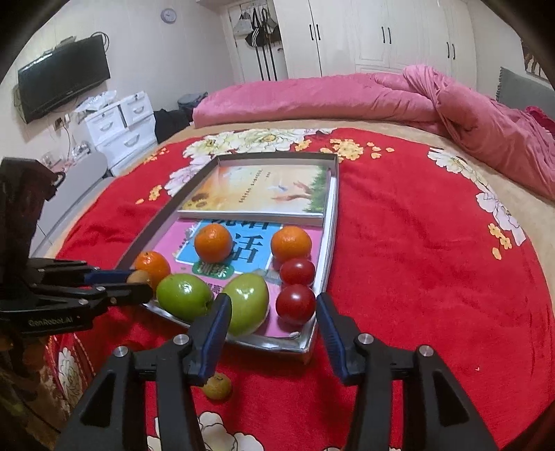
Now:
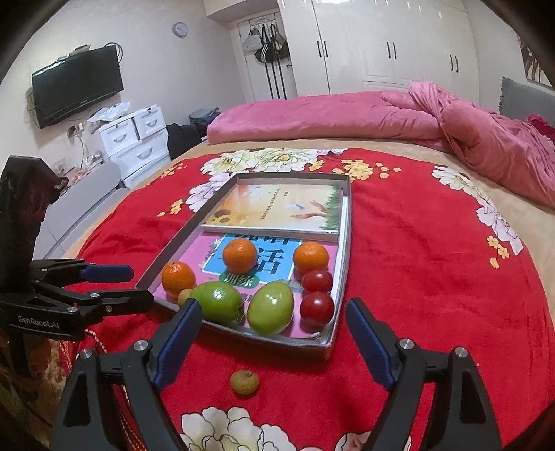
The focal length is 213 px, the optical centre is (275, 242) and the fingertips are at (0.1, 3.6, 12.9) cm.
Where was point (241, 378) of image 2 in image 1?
[211, 382]
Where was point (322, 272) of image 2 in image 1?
[302, 262]
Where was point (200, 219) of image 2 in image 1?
[176, 204]
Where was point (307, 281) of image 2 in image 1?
[285, 272]
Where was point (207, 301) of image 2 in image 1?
[172, 295]
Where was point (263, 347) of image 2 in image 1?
[235, 347]
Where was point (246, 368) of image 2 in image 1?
[217, 371]
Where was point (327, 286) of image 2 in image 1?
[308, 277]
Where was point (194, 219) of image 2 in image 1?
[170, 204]
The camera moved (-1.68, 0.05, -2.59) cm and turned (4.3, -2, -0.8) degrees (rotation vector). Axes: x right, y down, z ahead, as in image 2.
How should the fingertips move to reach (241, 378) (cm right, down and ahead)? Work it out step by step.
Match in image 1: (211, 382)
Lens distortion: too large to triangulate
Depth ≈ 14.8 cm
Right of the camera ≈ -2.8 cm
Down from the camera ≈ 11.2 cm
From the fingertips = (right, down, depth) − fingertips = (-2.8, 11.2, 14.8) − (0.1, 3.6, 12.9) = (-2.9, 7.6, 1.9) cm
Is that point where the fingertips would close? no
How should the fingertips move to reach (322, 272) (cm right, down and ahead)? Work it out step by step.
Match in image 1: (302, 262)
Lens distortion: too large to triangulate
Depth ≈ 20.1 cm
Right of the camera = (x − centre x) × depth ÷ focal length = (322 − 275) × 20.1 ÷ 213 = 4.4 cm
Down from the camera = (y − centre y) × depth ÷ focal length = (272 − 242) × 20.1 ÷ 213 = 2.8 cm
From the fingertips = (right, down, depth) − fingertips = (4.4, 2.8, 20.1) − (0.1, 3.6, 12.9) = (4.3, -0.8, 7.2) cm
Is that point where the fingertips would close? no
